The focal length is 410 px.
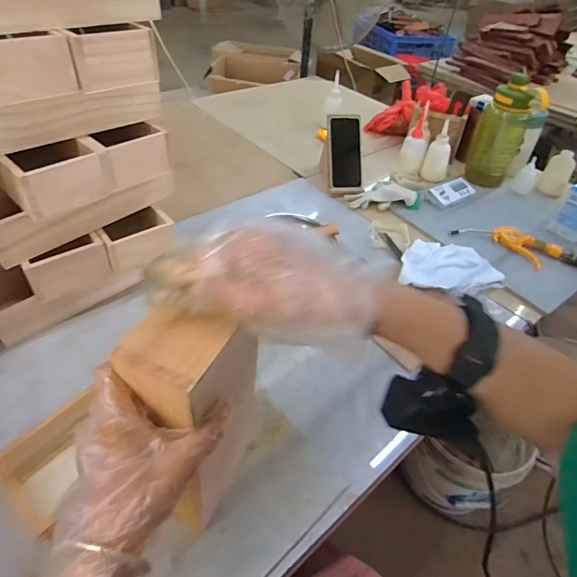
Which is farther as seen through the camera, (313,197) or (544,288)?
(313,197)

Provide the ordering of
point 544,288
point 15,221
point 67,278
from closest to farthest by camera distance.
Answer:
point 15,221 → point 67,278 → point 544,288

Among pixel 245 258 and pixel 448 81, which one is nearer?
pixel 245 258

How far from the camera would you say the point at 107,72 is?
0.50 meters

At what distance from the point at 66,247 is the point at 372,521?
100.8 centimetres

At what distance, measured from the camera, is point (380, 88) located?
8.315 feet

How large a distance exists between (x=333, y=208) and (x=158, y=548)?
706 millimetres

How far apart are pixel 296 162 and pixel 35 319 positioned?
697 millimetres

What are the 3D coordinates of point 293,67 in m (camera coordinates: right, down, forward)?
(0.031, -1.371, 2.410)

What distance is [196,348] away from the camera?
294 millimetres

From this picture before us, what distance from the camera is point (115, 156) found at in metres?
0.54

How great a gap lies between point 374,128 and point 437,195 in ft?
1.37

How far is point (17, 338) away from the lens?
61.9 centimetres

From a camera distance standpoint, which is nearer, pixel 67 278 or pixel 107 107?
pixel 107 107

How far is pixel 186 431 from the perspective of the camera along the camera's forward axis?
306mm

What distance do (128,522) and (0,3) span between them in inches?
20.12

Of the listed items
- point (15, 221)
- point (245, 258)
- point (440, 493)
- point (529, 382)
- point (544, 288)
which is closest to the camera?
point (245, 258)

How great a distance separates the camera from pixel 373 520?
1.14 m

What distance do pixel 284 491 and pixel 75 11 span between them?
1.998 ft

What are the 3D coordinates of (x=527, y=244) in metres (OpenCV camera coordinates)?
(0.511, -0.098, 0.856)

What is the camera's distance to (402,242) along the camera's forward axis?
839 mm

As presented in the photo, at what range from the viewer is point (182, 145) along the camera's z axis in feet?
3.62

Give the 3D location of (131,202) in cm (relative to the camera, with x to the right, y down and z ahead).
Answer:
(-23.7, -13.4, 62.2)
